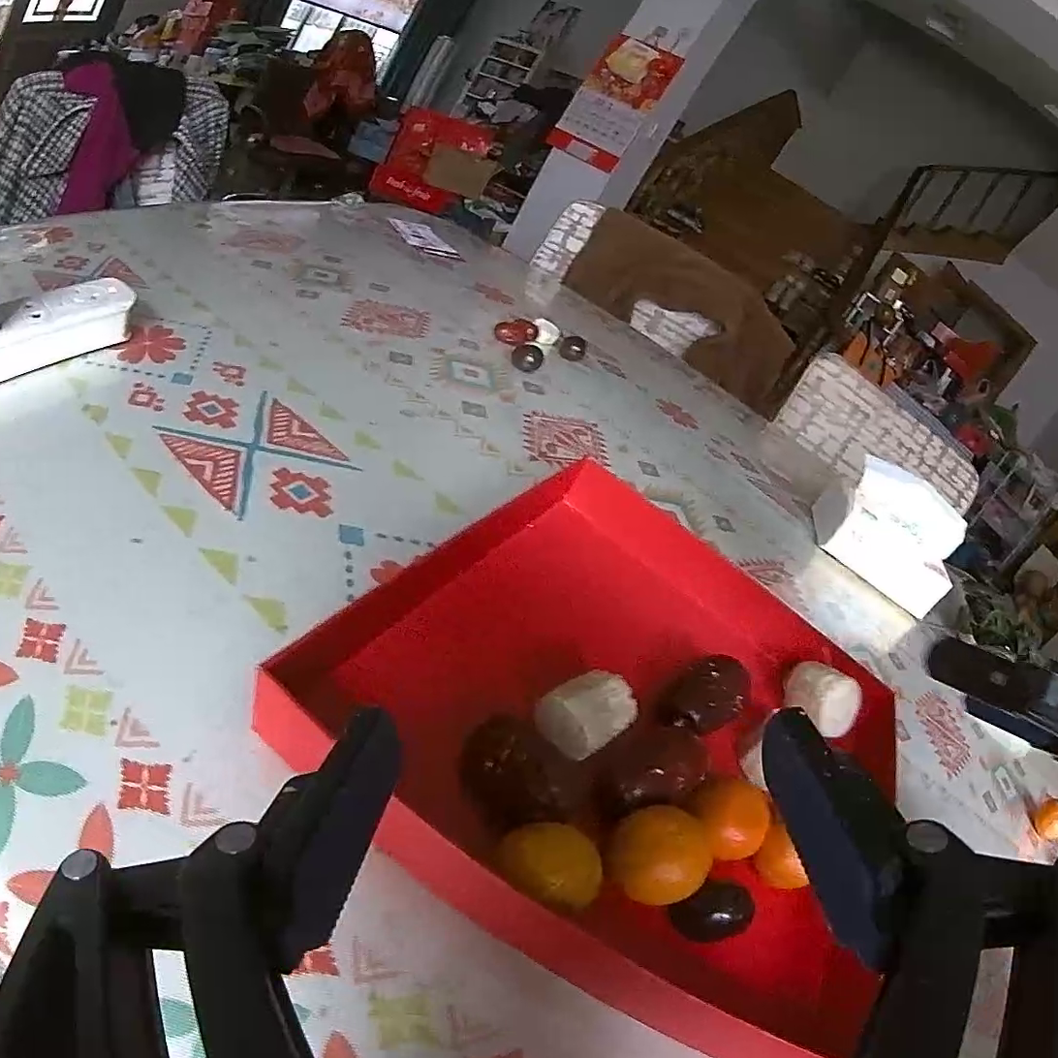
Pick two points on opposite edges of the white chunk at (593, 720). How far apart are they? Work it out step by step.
True size ≈ 2.6 cm
Opposite edges: (566, 683), (608, 741)
Apparent size = √((608 − 566)² + (741 − 683)²) = 72 px
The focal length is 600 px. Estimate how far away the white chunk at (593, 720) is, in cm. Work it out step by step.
Distance = focal length × true size / apparent size = 600 × 2.6 / 72 = 21.7 cm
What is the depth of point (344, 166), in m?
2.565
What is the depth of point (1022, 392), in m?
3.691
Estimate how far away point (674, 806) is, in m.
0.202
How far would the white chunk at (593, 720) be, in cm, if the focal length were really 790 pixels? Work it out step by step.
Distance = focal length × true size / apparent size = 790 × 2.6 / 72 = 28.5 cm
